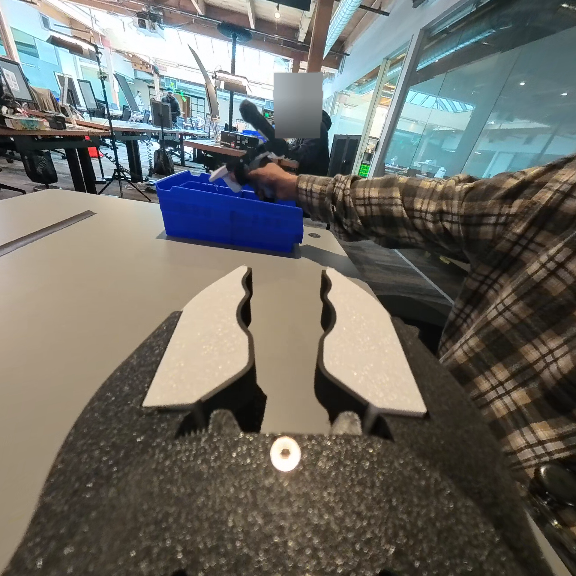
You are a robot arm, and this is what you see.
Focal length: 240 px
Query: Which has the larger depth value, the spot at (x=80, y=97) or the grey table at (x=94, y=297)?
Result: The spot at (x=80, y=97) is more distant.
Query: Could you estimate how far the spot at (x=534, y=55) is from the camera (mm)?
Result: Roughly 1725 mm from the viewpoint.
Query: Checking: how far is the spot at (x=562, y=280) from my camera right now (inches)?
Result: Maybe 10.0 in.
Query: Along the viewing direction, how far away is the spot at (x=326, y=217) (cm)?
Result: The depth is 48.3 cm.
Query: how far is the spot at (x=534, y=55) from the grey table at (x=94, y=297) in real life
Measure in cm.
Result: roughly 297.1 cm
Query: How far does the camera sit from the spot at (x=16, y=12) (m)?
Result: 4.553 m from the camera.
